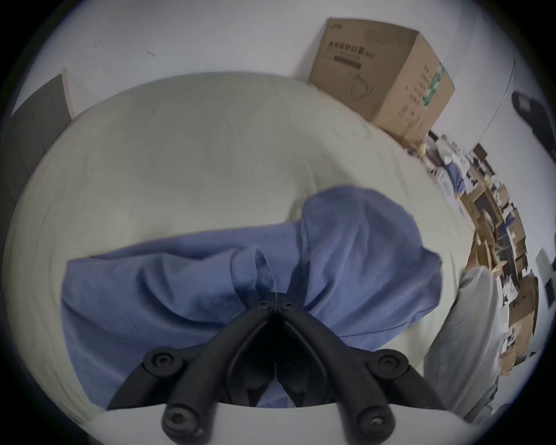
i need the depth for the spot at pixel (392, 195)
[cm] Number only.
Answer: 25.8
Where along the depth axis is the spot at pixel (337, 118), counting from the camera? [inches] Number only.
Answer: 16.2
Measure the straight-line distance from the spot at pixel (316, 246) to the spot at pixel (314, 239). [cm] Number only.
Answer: 0.8
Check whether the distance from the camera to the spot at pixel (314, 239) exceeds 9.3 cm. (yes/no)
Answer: Yes.
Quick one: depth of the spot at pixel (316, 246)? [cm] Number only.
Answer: 13.8
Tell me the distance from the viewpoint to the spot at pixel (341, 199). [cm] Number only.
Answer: 16.8
